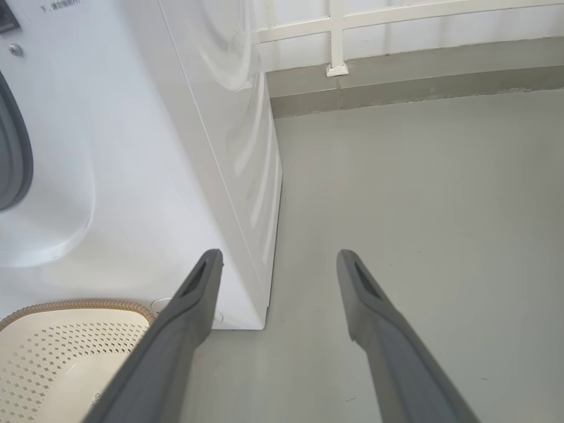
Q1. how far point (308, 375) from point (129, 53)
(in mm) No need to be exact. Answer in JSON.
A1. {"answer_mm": 429}

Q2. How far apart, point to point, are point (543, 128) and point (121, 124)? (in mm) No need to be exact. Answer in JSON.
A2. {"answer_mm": 959}

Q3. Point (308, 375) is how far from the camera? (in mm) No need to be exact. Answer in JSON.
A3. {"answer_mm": 405}

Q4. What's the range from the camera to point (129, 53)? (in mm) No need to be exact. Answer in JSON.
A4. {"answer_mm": 178}

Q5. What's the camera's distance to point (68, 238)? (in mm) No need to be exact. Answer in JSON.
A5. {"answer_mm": 324}

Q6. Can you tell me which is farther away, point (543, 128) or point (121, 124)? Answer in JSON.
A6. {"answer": "point (543, 128)"}

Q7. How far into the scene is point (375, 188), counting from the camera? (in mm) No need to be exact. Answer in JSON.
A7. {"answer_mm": 683}

